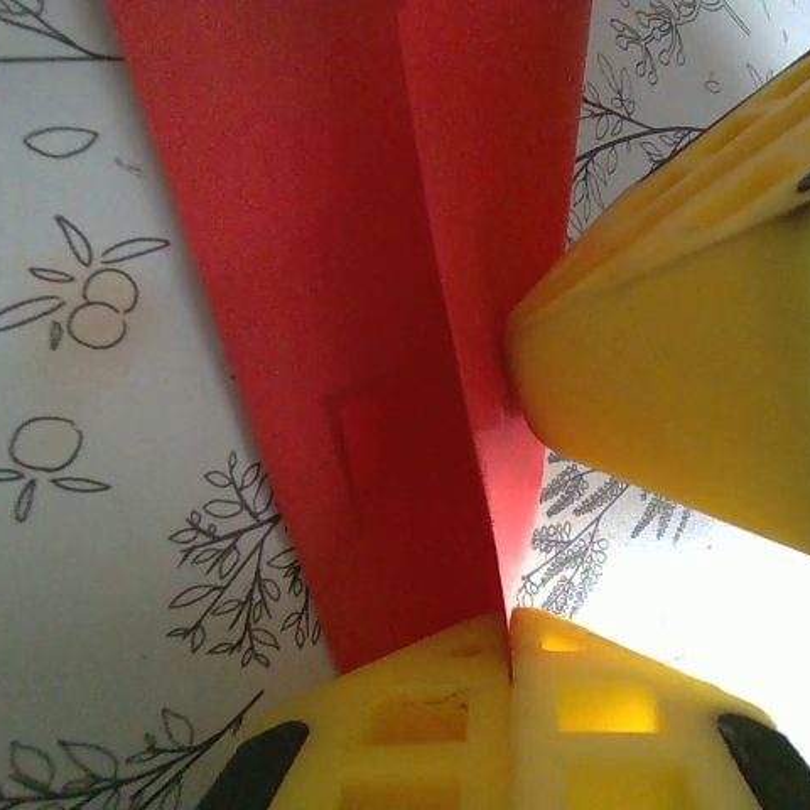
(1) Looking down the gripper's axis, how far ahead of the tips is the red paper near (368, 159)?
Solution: 18 millimeters
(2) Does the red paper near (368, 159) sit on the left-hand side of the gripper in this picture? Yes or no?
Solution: Yes
